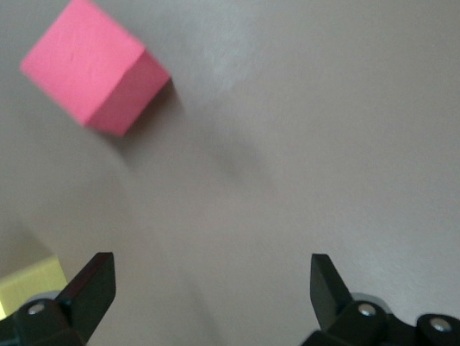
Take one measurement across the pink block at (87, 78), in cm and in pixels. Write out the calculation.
True size ≈ 6.1 cm
Opposite edges: (63, 108), (127, 31)
Apparent size = √((127 - 63)² + (108 - 31)²) = 100 px
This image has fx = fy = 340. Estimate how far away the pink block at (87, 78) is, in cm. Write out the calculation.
Depth = focal length · true size / apparent size = 340 · 6.1 / 100 = 20.7 cm
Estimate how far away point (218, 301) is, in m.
0.250
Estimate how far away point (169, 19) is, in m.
0.265
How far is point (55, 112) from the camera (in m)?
0.269
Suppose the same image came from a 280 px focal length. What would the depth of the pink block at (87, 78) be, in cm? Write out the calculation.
Depth = focal length · true size / apparent size = 280 · 6.1 / 100 = 17.1 cm
